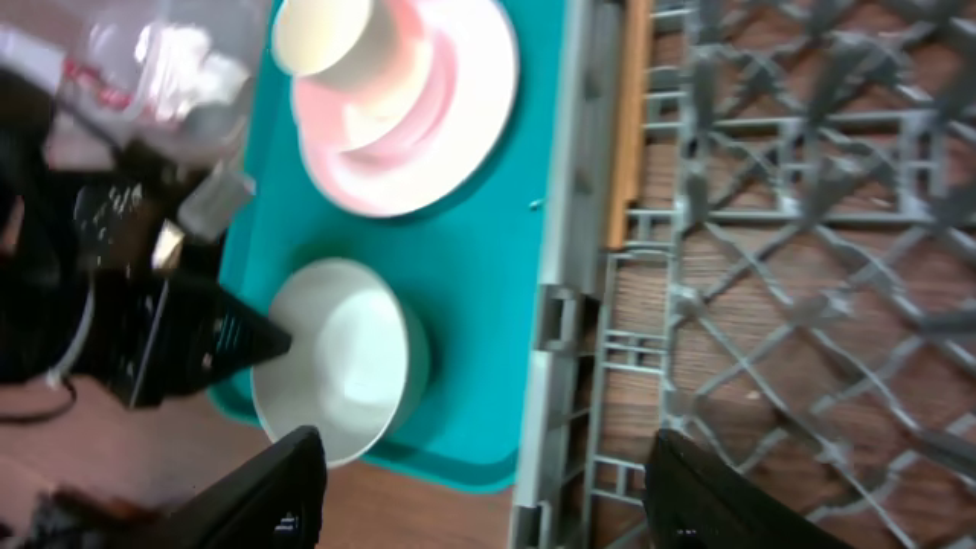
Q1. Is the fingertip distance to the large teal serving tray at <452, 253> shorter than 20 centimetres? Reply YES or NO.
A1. NO.

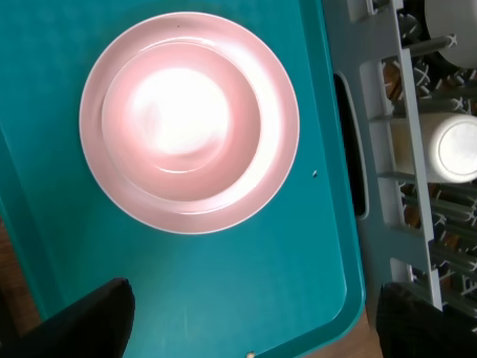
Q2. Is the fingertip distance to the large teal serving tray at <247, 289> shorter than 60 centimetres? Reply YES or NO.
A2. YES.

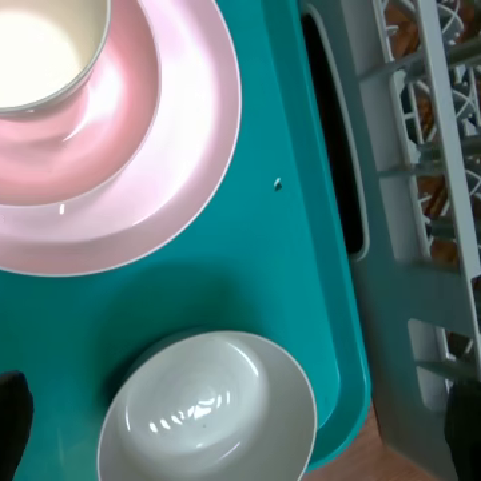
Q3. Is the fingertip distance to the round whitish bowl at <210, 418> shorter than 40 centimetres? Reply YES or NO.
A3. YES.

